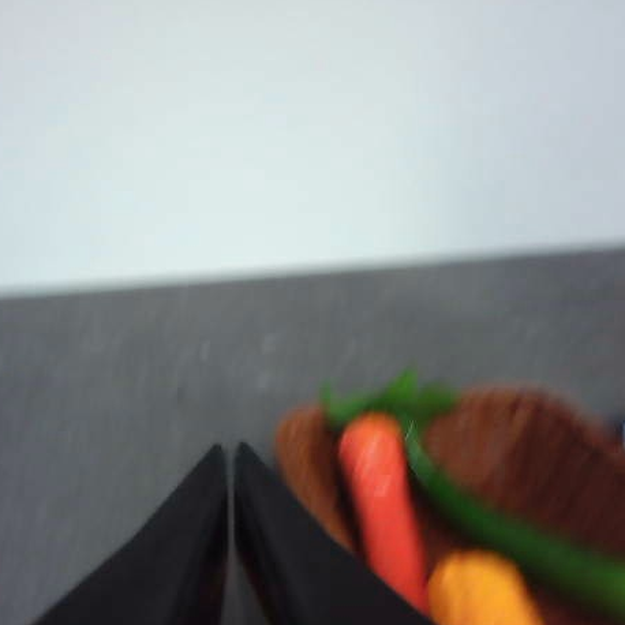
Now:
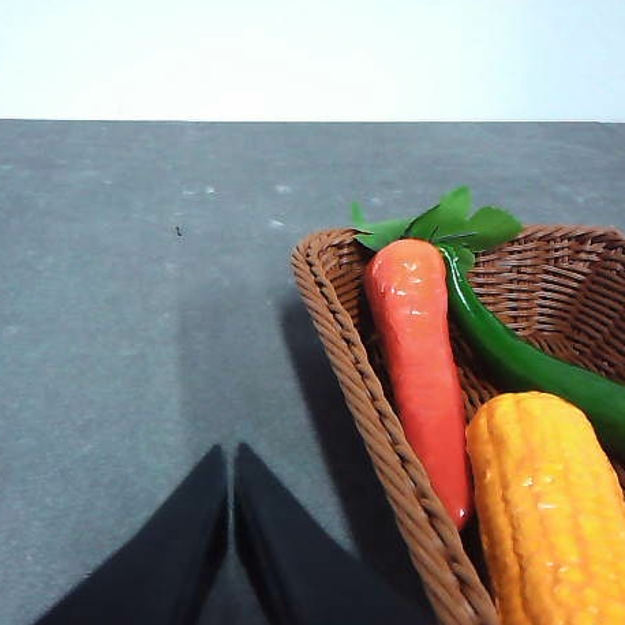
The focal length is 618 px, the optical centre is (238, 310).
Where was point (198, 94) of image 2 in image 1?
[189, 257]
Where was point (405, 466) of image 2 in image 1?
out of view
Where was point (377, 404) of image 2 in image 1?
hidden
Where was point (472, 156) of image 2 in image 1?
[433, 296]
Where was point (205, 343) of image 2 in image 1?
hidden
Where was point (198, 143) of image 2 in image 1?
[192, 302]
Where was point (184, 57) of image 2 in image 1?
[176, 229]
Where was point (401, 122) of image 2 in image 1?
[370, 264]
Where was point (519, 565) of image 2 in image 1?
out of view
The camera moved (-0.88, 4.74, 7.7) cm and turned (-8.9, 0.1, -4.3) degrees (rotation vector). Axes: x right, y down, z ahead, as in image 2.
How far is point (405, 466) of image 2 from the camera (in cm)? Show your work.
Match in image 1: out of view, so can't triangulate
Depth ≈ 19.9 cm
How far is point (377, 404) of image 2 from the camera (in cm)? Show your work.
Match in image 1: hidden, so can't triangulate
Depth ≈ 22.0 cm
